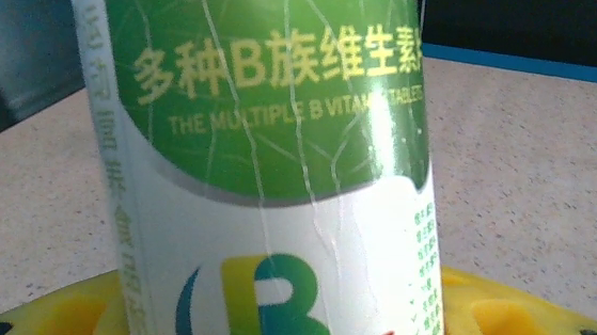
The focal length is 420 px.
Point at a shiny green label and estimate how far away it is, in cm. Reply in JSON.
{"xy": [266, 41], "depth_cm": 4.2}
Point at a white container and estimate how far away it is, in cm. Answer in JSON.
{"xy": [245, 4], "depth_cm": 4.1}
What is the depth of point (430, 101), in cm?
48.2
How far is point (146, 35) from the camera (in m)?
0.04
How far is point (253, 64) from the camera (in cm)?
4.2
